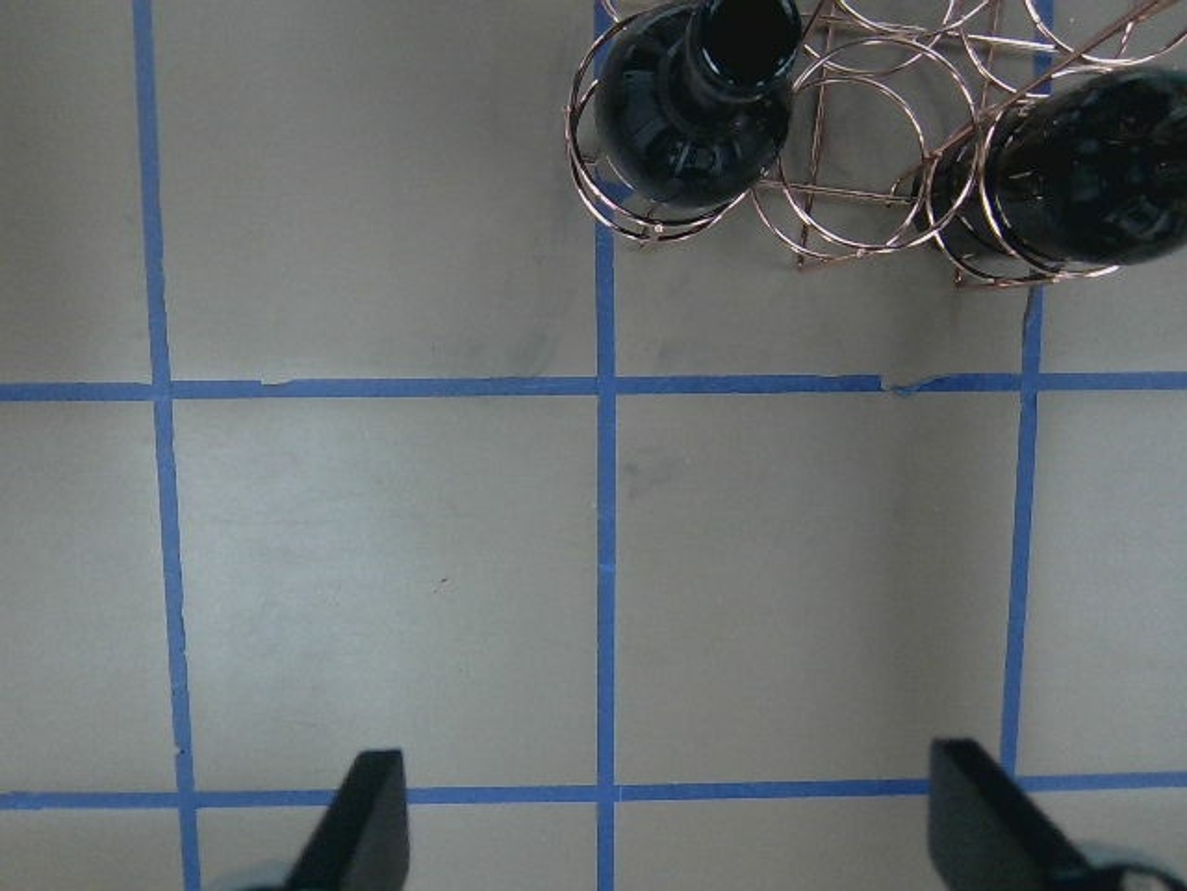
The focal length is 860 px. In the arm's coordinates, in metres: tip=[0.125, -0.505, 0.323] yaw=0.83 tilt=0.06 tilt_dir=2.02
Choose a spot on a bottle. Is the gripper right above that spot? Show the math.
Bottle: pixel (727, 116)
Spot straight below the gripper: (608, 514)
Error right in the image ≈ 0.034 m
Error up in the image ≈ 0.153 m
Image right, in the arm's axes = (cos(yaw), sin(yaw)) = (cos(0.83), sin(0.83)) = (0.675, 0.738)
Image up, in the arm's axes = (-sin(yaw), cos(yaw)) = (-0.738, 0.675)
Move = error right × image right + error up × image up = 0.034 × (0.675, 0.738) + 0.153 × (-0.738, 0.675) = (-0.090, 0.128) m
Target = tip + move = (0.125, -0.505) + (-0.090, 0.128) = (0.035, -0.377) m
Length of the move = √((-0.090)² + 0.128²) = 0.156 m
Lined up (within 0.02 m)? 0.156 ≥ 0.02, so no
